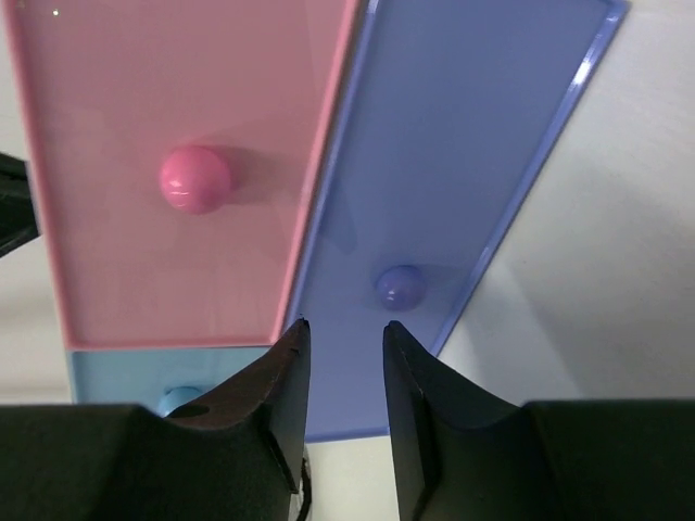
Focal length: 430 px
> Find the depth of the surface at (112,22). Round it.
0.10 m
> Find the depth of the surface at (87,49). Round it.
0.10 m
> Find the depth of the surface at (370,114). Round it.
0.13 m
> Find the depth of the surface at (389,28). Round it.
0.11 m
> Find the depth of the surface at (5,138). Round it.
0.43 m
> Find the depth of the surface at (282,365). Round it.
0.10 m
